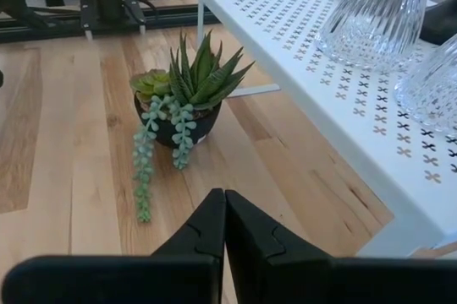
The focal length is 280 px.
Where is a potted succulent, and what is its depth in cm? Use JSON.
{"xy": [179, 95], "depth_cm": 28.0}
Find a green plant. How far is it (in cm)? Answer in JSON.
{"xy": [150, 84], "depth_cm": 31.3}
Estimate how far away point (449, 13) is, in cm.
21.8
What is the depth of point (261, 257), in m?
0.061
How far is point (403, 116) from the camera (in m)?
0.153
